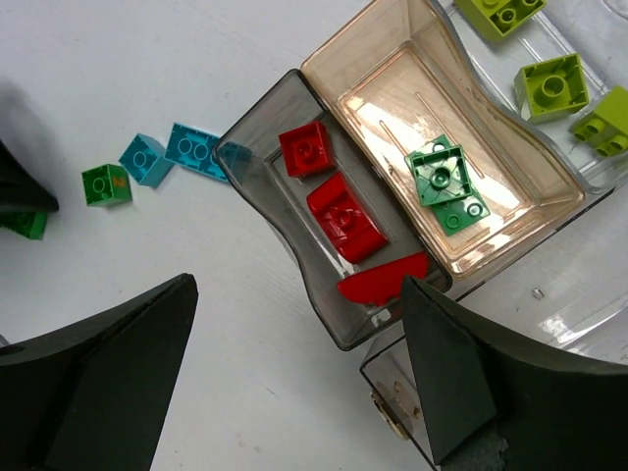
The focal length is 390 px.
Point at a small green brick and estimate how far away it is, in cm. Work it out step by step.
Pixel: (550, 87)
Edge pixels: (544, 62), (558, 118)
Span in the image = √((558 − 544)² + (118 − 62)²) = 58 px
Real span ≈ 3.5 cm
Depth = focal length × real span ÷ span in the image = 390 × 3.5 ÷ 58 = 23.5 cm
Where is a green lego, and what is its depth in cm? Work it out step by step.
Pixel: (105, 182)
Edge pixels: (84, 189), (127, 180)
Span in the image = √((127 − 84)² + (189 − 180)²) = 44 px
Real span ≈ 3.9 cm
Depth = focal length × real span ÷ span in the image = 390 × 3.9 ÷ 44 = 34.6 cm
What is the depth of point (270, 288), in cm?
31.6
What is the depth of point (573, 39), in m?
0.248
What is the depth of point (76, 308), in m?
0.379
